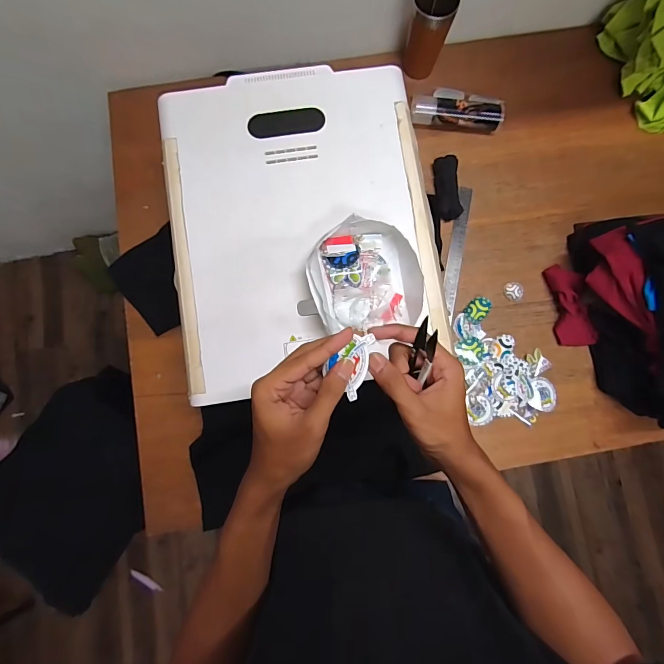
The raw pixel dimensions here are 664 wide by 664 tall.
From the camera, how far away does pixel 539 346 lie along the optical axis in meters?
0.731

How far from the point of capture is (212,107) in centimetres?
60.4

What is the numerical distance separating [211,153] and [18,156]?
1.361 meters

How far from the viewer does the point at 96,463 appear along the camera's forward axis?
3.356ft

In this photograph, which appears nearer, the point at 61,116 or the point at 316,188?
the point at 316,188

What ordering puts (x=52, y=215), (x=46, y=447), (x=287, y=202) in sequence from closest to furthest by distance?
1. (x=287, y=202)
2. (x=46, y=447)
3. (x=52, y=215)

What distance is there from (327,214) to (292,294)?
13.9cm

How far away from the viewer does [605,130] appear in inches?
30.78

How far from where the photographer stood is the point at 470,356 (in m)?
0.720

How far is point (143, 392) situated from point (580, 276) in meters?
0.854

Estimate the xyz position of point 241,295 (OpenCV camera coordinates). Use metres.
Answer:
(-0.137, -0.055, 0.567)

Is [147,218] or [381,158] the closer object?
[381,158]

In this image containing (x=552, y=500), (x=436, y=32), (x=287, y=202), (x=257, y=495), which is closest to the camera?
(x=257, y=495)

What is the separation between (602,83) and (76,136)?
1.817 m

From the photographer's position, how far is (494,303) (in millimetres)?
754

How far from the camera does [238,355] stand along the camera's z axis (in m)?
0.558

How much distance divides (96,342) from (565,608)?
1708 mm

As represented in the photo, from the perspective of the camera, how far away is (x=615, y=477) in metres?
1.457

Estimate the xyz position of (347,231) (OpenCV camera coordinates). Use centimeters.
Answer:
(2.3, -14.5, 54.5)

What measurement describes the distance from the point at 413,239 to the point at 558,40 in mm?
660

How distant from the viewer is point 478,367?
72.1cm

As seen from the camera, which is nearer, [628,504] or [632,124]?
[632,124]

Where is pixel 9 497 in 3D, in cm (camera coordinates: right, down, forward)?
(-79.5, 40.7, 92.2)
